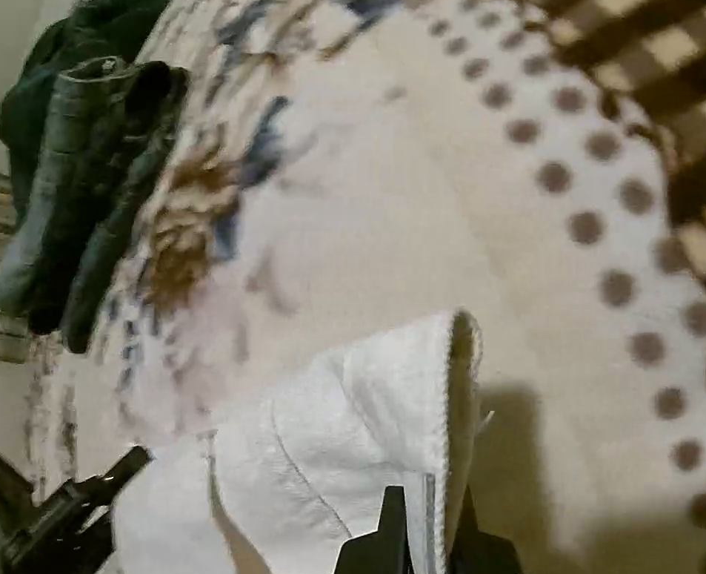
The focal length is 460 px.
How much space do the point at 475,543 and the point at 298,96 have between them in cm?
32.3

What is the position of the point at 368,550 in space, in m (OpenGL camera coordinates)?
(0.002, -0.053, -0.082)

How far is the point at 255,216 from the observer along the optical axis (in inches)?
12.60

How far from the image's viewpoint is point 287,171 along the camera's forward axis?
1.008ft

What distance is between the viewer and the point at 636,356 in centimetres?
13.0

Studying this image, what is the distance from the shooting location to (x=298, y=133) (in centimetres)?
31.1

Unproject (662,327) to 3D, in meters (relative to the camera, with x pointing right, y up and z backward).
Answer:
(0.102, -0.009, -0.126)

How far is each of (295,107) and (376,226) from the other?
5.97 inches

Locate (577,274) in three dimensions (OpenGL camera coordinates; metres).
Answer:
(0.081, 0.007, -0.153)

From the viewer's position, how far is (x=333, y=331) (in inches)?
9.35

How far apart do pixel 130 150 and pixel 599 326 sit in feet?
1.931

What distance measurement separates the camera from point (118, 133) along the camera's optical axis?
522mm

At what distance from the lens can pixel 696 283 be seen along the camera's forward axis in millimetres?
121

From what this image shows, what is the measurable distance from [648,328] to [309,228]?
19.5cm

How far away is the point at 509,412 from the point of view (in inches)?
6.22

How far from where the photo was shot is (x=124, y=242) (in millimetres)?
562
